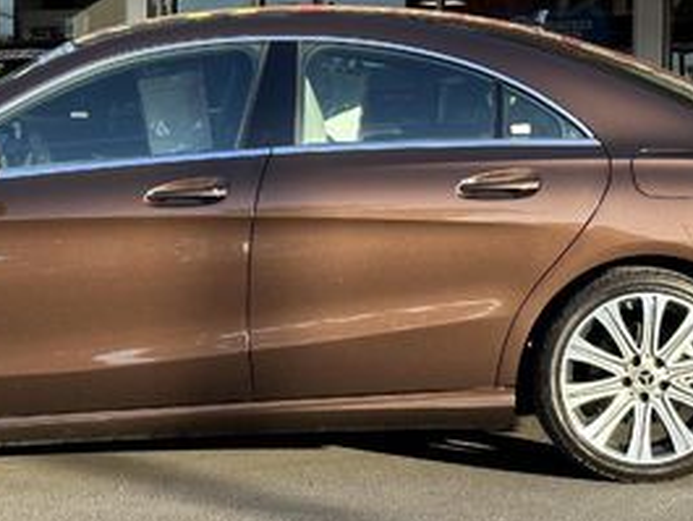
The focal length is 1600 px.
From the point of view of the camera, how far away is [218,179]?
5.33 metres

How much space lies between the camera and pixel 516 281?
5420 millimetres

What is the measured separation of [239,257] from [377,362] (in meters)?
0.58

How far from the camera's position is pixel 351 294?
5377 millimetres

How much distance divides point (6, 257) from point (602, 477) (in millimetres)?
2154

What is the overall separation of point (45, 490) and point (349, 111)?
5.47 feet

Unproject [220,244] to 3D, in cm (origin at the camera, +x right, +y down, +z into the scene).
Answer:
(-41, -5, 529)

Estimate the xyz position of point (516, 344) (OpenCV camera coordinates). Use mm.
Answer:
(563, 280, 5465)

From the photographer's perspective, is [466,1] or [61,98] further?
[466,1]

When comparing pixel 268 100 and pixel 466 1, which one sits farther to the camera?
pixel 466 1

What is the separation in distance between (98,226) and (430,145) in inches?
45.8

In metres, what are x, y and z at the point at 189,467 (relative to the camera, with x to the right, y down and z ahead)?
(-0.56, 0.74, 5.75)

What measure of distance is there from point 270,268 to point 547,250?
920 mm

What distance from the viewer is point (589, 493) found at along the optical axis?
5477 mm

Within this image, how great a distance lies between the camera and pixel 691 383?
5537 millimetres

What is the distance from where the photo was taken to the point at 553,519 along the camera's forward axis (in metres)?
5.16

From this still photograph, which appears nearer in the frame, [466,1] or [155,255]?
[155,255]

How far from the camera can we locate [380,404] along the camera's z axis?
17.8 feet

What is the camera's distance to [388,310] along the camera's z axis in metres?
5.40

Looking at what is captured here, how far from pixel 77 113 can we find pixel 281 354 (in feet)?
3.53

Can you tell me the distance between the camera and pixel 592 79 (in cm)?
563
